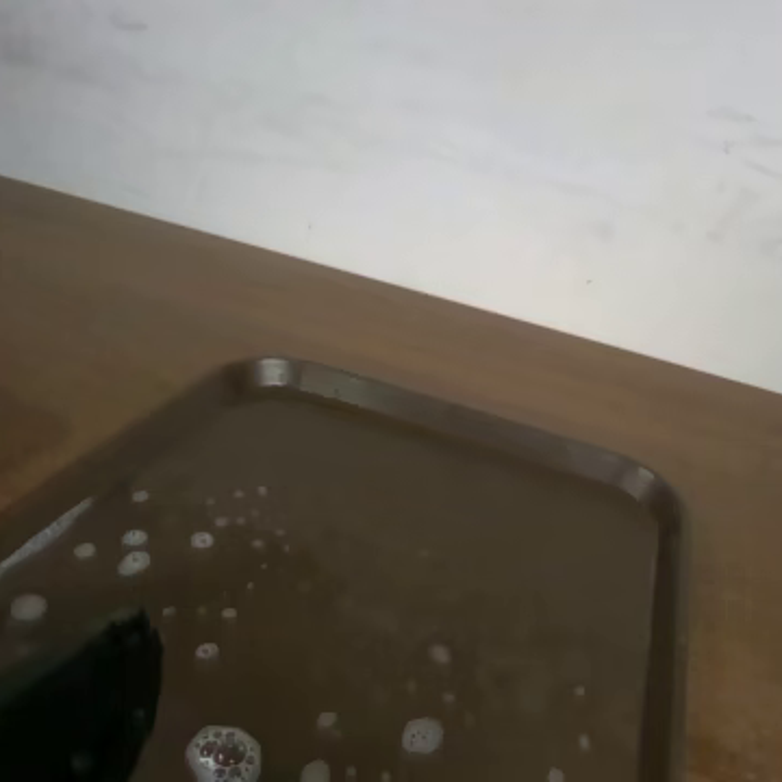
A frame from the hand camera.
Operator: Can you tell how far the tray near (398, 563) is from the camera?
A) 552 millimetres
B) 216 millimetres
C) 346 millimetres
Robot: C
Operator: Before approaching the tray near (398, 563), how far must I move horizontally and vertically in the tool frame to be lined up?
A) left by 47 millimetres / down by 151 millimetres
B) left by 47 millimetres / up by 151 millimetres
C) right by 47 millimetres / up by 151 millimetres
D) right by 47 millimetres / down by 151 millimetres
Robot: A
